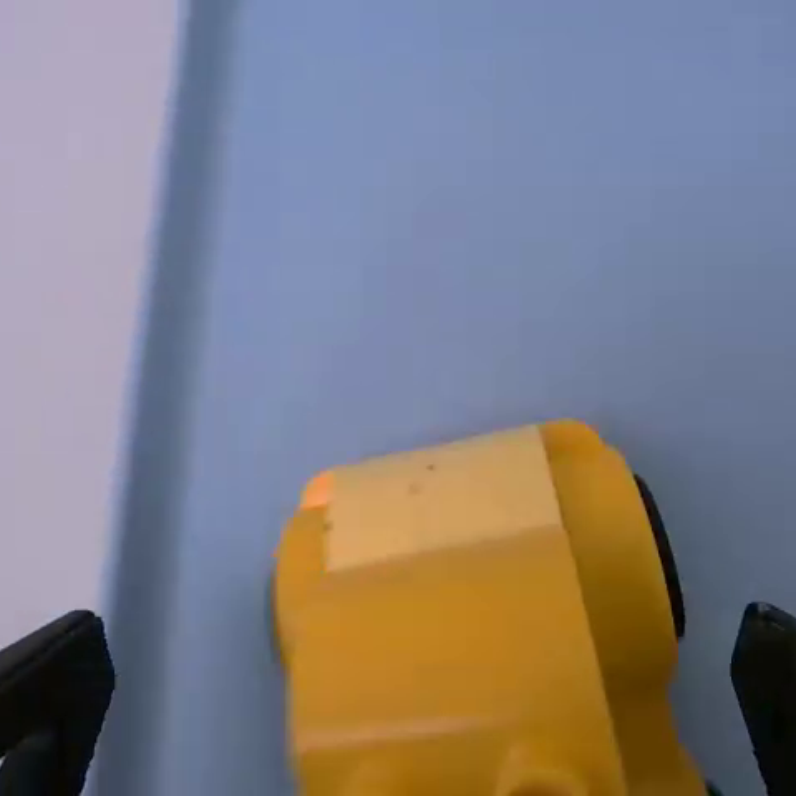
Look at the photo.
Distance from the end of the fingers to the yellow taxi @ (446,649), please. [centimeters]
approximately 1.9 centimeters
